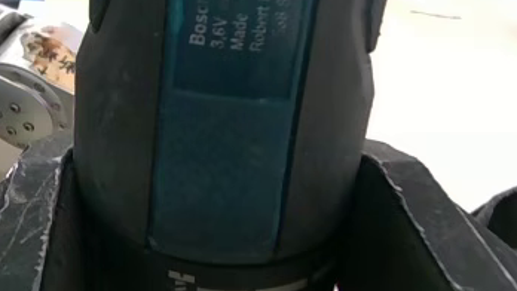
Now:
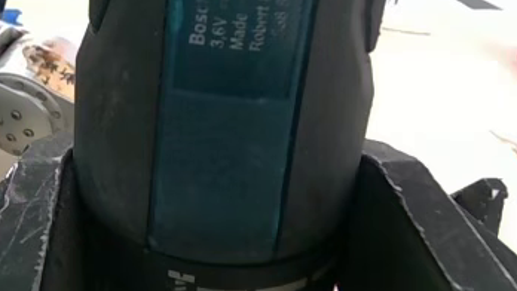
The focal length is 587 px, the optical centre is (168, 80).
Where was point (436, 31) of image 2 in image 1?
[466, 16]
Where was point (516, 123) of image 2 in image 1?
out of view
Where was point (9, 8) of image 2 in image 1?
out of view
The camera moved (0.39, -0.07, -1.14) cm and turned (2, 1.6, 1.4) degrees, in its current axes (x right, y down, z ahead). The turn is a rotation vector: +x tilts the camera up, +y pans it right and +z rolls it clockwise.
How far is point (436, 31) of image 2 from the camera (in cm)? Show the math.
In image 1: (466, 16)
Lens distortion: small
Corrected for the turn = (466, 16) rotated by (-2, -1.6, -1.4) degrees = (443, 30)
Disparity in x = 443 - 436 = 7 px, too small to triangulate
Estimated depth ≈ 68.7 cm
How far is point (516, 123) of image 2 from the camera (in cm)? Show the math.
In image 1: out of view, so can't triangulate
Estimated depth ≈ 48.3 cm
